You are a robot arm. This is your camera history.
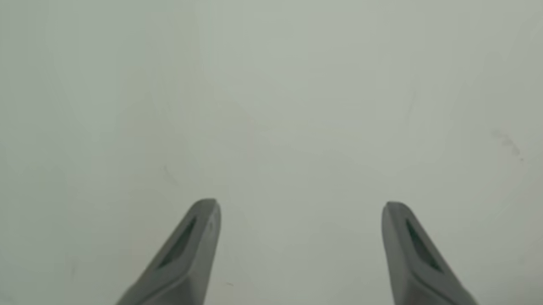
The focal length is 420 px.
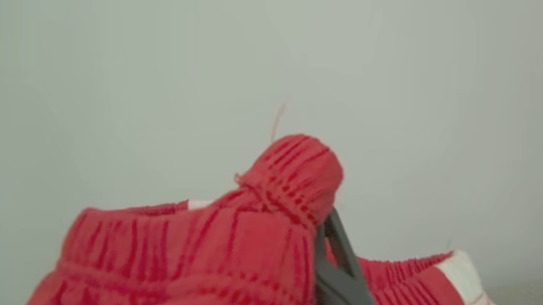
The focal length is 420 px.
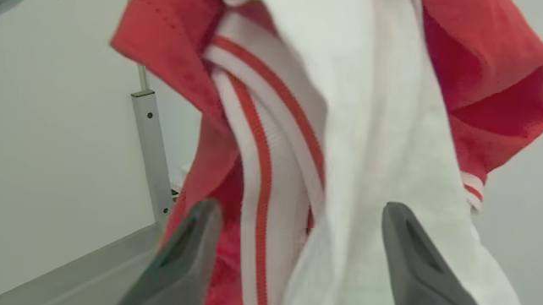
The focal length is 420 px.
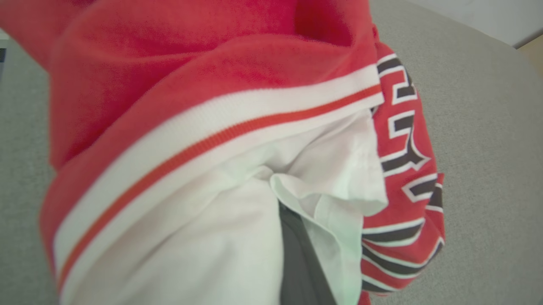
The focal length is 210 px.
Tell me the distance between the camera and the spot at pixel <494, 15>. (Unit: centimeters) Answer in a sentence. In this image, the depth of the spot at pixel <494, 15> is roughly 45.6 centimetres.
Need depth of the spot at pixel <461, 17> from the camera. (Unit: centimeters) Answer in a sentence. From where the picture was taken, the spot at pixel <461, 17> is about 44.9 centimetres away.
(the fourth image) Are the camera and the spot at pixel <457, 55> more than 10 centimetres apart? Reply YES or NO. YES
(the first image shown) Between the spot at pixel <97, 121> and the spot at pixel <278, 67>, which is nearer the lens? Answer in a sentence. In the depth comparison of the spot at pixel <278, 67> and the spot at pixel <97, 121>, the closer one is the spot at pixel <278, 67>.
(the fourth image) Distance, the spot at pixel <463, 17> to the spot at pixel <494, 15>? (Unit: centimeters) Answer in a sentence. Taking depth into account, the spot at pixel <463, 17> and the spot at pixel <494, 15> are 9.6 centimetres apart.
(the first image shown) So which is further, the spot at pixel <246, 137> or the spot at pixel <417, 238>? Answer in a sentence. Of the two, the spot at pixel <246, 137> and the spot at pixel <417, 238>, the farther is the spot at pixel <246, 137>.
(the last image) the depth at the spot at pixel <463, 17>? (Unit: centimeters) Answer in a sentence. The z-distance from the camera to the spot at pixel <463, 17> is 44.9 centimetres.
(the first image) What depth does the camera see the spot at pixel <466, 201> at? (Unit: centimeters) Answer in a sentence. The image puts the spot at pixel <466, 201> at a depth of 47.7 centimetres.
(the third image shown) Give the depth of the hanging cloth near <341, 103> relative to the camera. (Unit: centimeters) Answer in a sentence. From the lens, the hanging cloth near <341, 103> is about 10.0 centimetres away.
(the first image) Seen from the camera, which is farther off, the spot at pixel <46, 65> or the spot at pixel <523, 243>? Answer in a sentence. Ranking the spot at pixel <46, 65> and the spot at pixel <523, 243> by depth, the farther comes out as the spot at pixel <46, 65>.
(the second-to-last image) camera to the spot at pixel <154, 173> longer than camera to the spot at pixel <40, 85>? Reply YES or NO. YES
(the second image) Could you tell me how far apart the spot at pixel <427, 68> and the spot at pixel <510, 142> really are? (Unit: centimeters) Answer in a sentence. The spot at pixel <427, 68> and the spot at pixel <510, 142> are 16.2 centimetres apart.
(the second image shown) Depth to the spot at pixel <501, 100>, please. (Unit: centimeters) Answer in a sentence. The camera sees the spot at pixel <501, 100> at a depth of 55.8 centimetres.
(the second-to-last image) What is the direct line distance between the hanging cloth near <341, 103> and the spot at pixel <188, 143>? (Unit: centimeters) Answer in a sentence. The 3D distance between the hanging cloth near <341, 103> and the spot at pixel <188, 143> comes to 74.8 centimetres.
